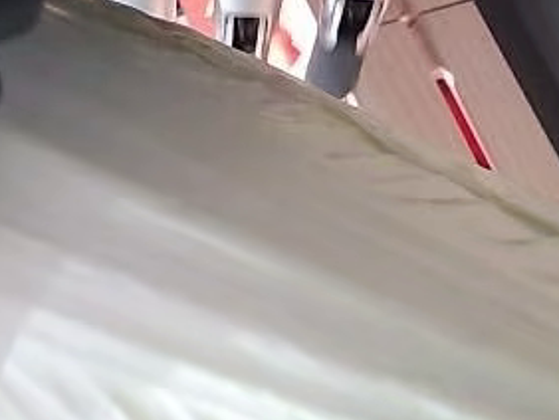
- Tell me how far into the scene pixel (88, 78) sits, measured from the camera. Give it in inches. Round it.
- roughly 3 inches
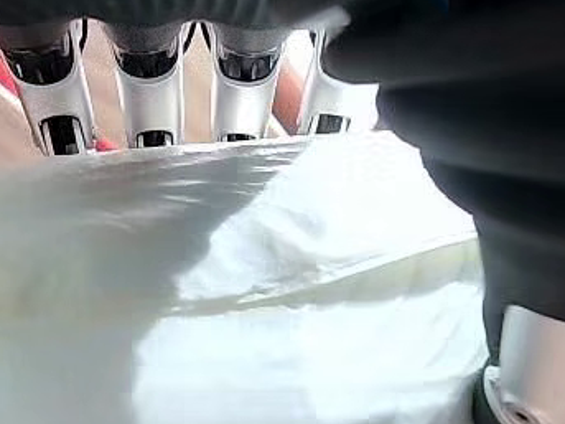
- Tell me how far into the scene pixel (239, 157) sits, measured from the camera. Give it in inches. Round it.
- roughly 5 inches
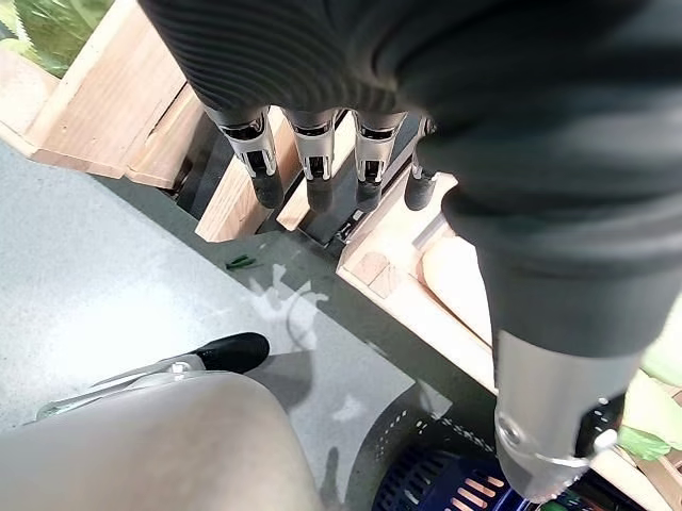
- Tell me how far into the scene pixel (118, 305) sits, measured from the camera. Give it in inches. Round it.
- roughly 24 inches
